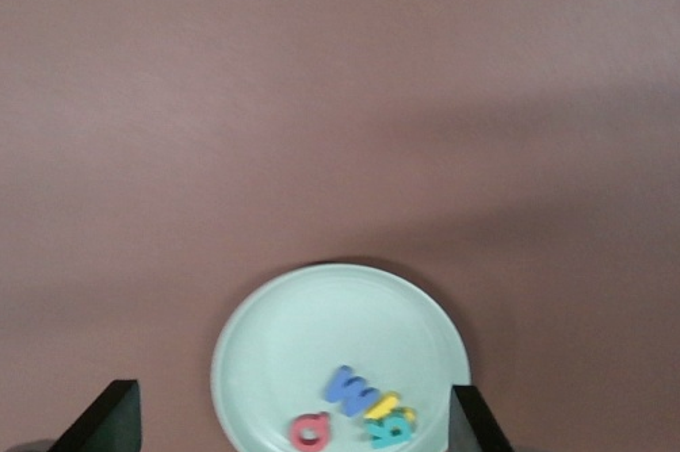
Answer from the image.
Operator: Please estimate how far the mint green plate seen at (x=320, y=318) lies ahead of the gripper tips along its pointing axis. Report lengths in inches.
Robot: about 10.1 in
Operator: How far is the mint green plate displaced sideways from the gripper fingers? Report lengths in inches.
Robot: 0.1 in to the right
